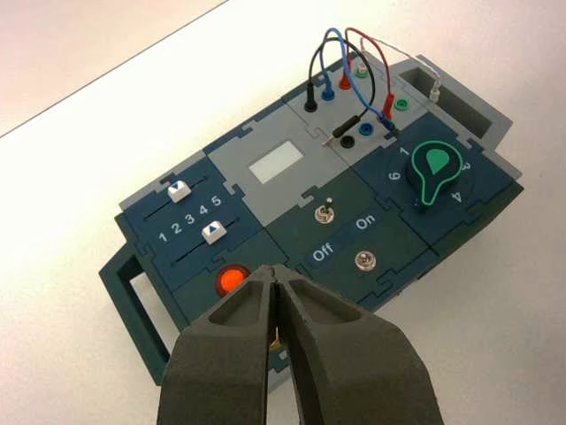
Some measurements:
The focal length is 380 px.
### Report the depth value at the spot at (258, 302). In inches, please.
That's 4.0 in.

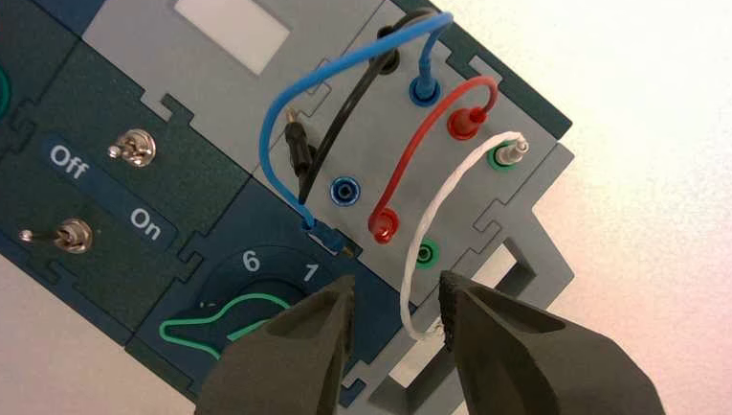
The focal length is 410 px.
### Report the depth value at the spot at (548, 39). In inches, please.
That's 10.2 in.

